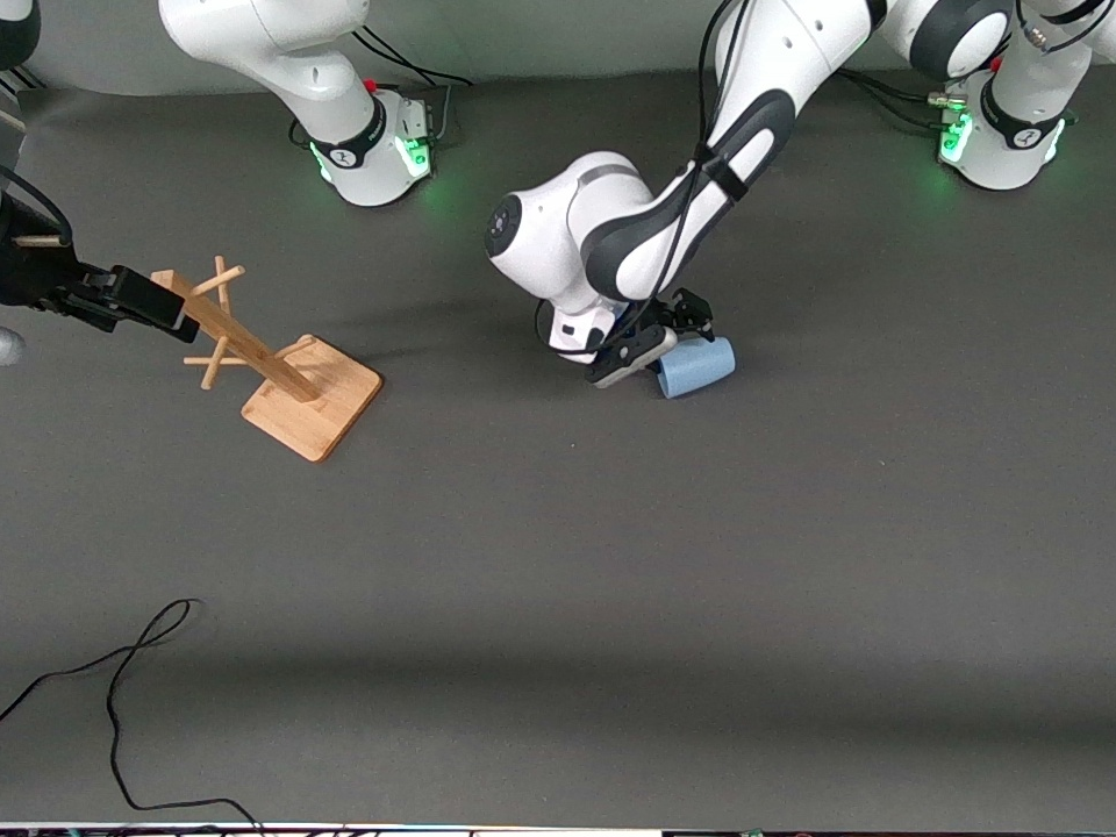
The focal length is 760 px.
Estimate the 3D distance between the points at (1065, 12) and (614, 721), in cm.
101.5
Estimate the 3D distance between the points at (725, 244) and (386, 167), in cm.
55.9
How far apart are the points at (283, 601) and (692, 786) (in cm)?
60.2
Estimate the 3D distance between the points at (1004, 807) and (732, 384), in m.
0.642
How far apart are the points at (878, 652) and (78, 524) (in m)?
1.142
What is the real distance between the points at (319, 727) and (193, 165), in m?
0.976
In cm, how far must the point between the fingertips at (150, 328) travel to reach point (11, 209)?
16.3
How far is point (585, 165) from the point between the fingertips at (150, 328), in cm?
43.4
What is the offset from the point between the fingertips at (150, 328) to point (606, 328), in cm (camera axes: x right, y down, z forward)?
40.0, -2.3, 19.0
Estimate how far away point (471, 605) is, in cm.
103.1
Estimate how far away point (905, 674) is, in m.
0.978
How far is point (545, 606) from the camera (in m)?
1.029
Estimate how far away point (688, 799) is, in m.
0.938
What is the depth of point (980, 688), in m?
0.967
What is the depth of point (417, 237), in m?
1.241
